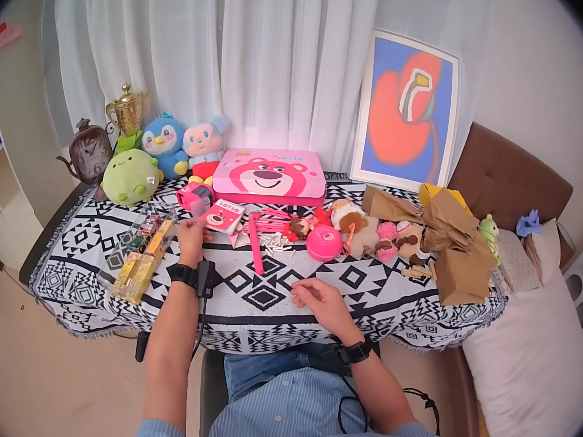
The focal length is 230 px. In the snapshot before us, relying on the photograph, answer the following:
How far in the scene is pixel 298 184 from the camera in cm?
61.8

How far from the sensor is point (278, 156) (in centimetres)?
73.0

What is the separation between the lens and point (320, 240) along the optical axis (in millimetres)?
505

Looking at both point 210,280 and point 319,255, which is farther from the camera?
point 319,255

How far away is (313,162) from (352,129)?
18.3 centimetres

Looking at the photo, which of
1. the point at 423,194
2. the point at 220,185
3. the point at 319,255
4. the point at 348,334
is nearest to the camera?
the point at 348,334

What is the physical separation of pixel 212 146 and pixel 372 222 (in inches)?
20.23

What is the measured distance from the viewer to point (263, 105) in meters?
0.662

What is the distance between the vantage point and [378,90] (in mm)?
658

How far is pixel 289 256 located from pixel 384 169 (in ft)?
1.555

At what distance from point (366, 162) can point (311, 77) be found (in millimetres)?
338

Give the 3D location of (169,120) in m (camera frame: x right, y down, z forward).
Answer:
(-0.386, -0.319, 0.624)

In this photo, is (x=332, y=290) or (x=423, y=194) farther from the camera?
(x=423, y=194)

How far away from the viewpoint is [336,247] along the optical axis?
1.688 ft

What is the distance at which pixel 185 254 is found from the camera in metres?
0.428

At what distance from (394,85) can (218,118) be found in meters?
0.596

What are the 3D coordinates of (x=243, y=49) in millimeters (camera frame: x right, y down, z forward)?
(-131, -485, 528)

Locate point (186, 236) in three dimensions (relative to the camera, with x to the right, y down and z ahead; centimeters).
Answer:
(-21.8, 3.6, 45.1)

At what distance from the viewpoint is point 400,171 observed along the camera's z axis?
74.9cm

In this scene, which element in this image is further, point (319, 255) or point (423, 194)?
point (423, 194)

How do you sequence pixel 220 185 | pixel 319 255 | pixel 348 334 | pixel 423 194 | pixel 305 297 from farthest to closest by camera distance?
pixel 423 194 → pixel 220 185 → pixel 319 255 → pixel 305 297 → pixel 348 334

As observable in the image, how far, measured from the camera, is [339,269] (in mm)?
512

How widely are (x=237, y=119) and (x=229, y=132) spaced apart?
0.051m
